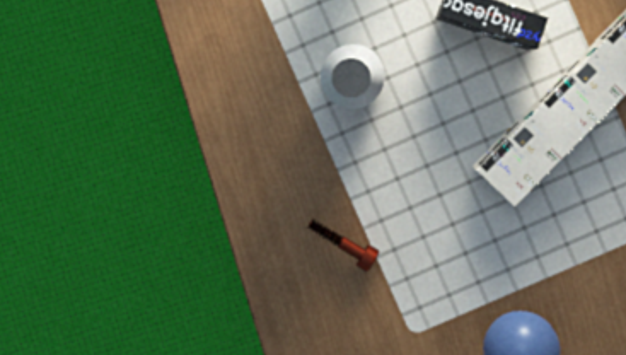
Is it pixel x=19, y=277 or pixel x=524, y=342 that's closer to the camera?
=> pixel x=524, y=342
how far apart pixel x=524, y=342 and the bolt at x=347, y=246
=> 17.4 cm
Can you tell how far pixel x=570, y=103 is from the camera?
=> 85.3 cm
